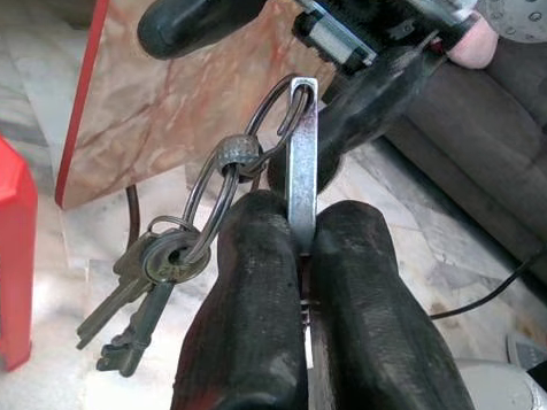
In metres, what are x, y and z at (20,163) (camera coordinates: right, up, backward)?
(-0.283, 0.046, -0.510)

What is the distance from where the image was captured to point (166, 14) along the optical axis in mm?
139

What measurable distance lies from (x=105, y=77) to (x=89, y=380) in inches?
21.37

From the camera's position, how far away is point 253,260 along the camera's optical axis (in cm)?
7.3

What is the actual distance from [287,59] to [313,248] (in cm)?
103.4

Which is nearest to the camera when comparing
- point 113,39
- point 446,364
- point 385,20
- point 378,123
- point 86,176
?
point 446,364

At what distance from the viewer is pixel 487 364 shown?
0.313m

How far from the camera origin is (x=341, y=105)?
0.144 m

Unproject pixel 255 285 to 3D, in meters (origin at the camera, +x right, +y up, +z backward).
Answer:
(-0.003, -0.011, -0.066)

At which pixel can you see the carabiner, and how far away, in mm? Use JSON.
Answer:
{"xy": [301, 159], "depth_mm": 100}

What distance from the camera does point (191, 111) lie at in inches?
33.68

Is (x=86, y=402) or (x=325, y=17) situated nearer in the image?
(x=325, y=17)

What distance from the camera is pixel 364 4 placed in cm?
17.0

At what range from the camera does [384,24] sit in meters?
0.172

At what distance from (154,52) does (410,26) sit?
9.1cm

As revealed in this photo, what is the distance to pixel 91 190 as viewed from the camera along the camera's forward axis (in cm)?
76.0

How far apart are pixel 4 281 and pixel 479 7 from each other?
0.575 m

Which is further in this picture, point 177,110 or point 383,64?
point 177,110
